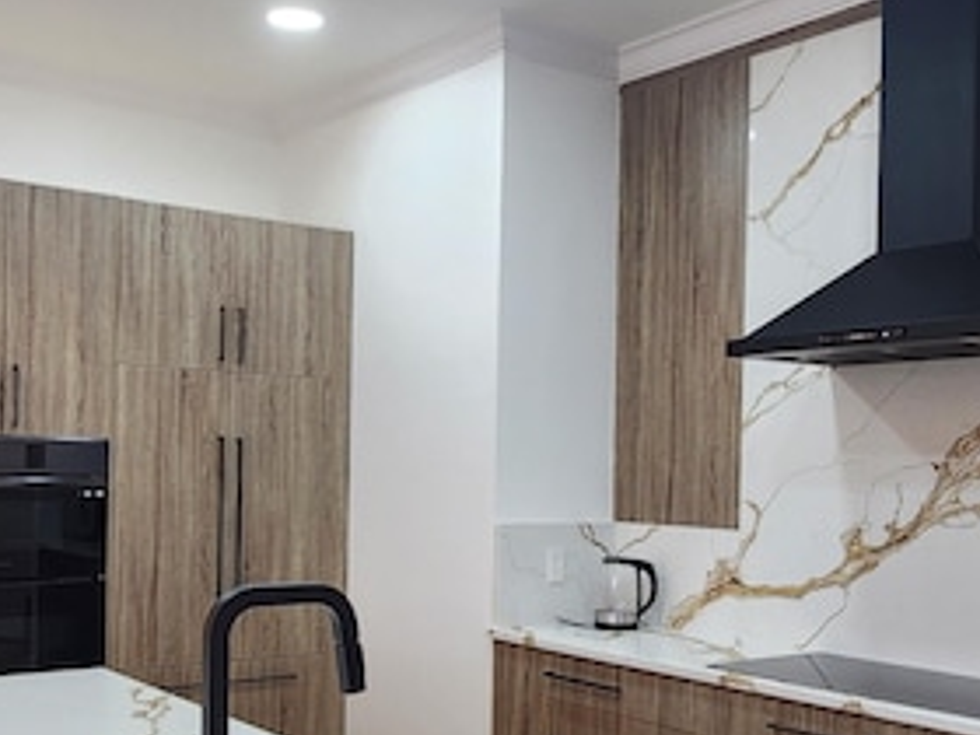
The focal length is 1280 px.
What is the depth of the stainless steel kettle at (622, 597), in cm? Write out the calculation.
Endpoints: (623, 555), (623, 631)
Actual size ≈ 24.3 cm
Size in pixels = 631 − 555 = 76 px
Depth = focal length × actual size / size in pixels = 1280 × 24.3 / 76 = 409.3 cm
